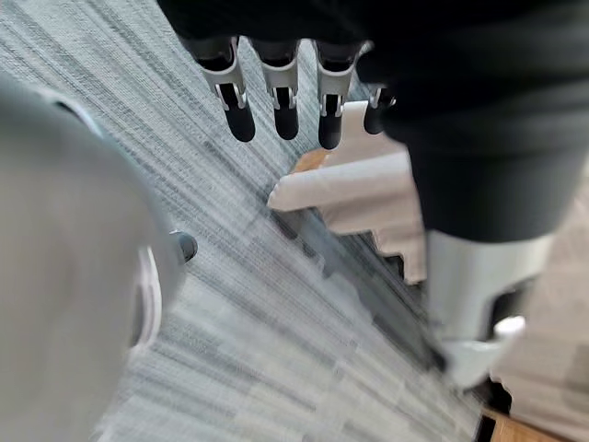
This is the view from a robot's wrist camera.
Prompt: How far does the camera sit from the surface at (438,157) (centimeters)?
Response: 7.7 centimeters

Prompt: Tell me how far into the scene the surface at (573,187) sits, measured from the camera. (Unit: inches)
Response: 3.0 inches

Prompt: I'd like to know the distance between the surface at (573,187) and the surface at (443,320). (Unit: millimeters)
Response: 107 millimeters

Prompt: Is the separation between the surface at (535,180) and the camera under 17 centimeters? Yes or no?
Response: yes

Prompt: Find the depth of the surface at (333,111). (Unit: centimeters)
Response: 18.2 centimeters

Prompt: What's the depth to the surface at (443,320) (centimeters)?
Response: 16.0 centimeters

